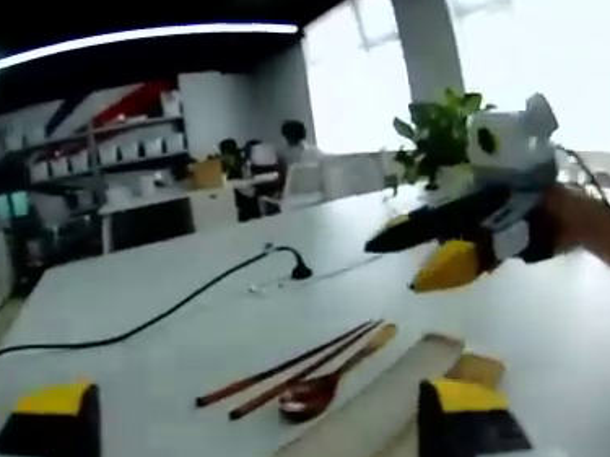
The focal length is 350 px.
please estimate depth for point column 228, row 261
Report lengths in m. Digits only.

0.73

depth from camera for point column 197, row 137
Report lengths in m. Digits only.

4.97

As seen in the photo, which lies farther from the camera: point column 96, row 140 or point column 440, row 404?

point column 96, row 140

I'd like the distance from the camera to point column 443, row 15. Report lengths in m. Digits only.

2.36

